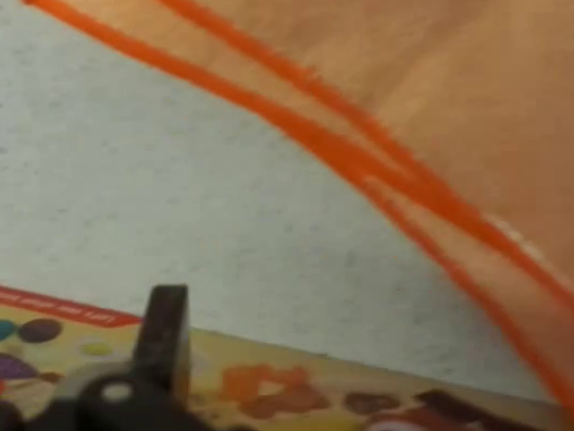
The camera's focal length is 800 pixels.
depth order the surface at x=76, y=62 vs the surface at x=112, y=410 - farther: the surface at x=76, y=62
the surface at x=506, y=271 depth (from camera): 230 millimeters
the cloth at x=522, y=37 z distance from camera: 194 millimeters
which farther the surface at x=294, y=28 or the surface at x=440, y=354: the surface at x=440, y=354
